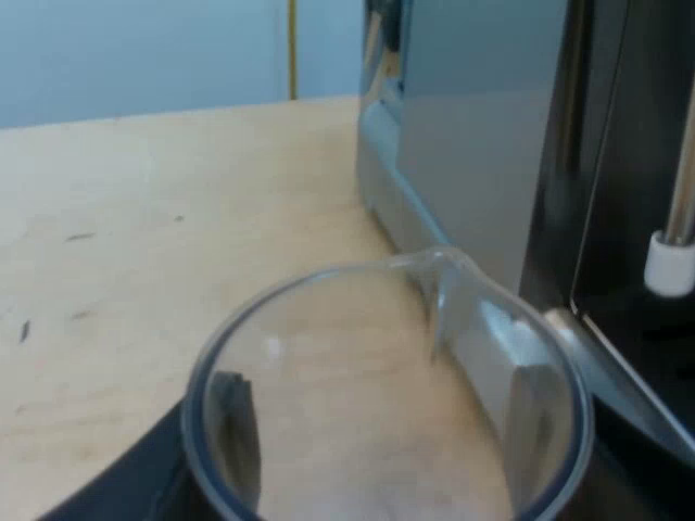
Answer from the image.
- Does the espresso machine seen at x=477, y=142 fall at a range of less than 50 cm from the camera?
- Yes
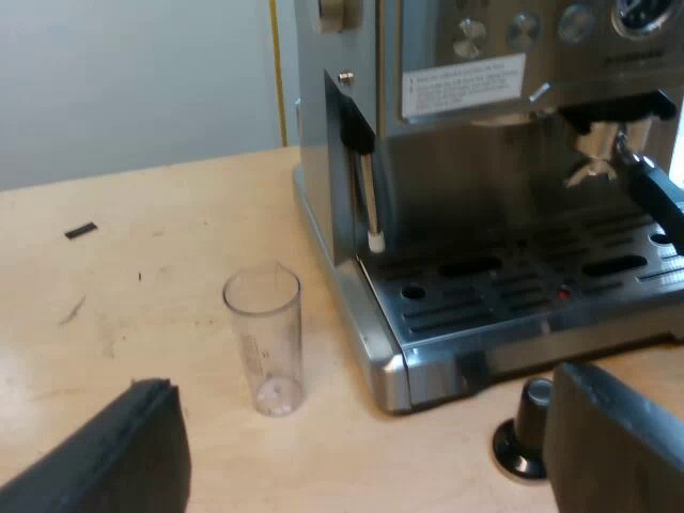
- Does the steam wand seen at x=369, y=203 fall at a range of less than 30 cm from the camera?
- No
